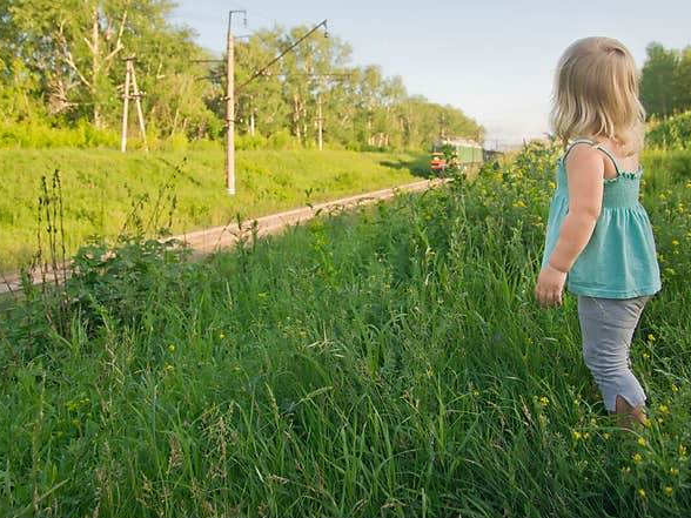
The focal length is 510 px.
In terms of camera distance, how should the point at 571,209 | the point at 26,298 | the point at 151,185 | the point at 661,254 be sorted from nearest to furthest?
the point at 571,209, the point at 661,254, the point at 26,298, the point at 151,185

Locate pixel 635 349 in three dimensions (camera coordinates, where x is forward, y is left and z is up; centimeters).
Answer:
(272, -155, -48)

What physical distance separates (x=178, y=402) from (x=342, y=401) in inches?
36.0

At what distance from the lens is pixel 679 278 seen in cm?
341

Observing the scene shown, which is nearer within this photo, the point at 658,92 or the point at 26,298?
the point at 26,298

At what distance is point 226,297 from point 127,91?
1056 inches

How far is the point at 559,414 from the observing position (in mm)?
2228

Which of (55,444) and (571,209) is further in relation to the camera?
(55,444)

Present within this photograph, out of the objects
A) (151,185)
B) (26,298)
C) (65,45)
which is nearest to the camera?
(26,298)

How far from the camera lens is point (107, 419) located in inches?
107

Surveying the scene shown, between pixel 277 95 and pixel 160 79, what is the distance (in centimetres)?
1670

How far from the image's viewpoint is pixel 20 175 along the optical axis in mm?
15783

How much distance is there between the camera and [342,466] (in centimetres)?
217

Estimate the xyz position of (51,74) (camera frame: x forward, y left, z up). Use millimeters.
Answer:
(32343, 18809, 11857)

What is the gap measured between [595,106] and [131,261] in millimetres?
4194

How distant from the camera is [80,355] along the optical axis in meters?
3.80

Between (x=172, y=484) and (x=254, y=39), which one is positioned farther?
(x=254, y=39)

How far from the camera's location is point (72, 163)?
1795cm

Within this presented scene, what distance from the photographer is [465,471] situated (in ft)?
6.82

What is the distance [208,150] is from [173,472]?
26984 millimetres

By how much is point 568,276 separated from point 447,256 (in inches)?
73.4

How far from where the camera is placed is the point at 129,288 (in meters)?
4.55

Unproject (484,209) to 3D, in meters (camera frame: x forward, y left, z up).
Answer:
(4.67, -1.30, 0.47)
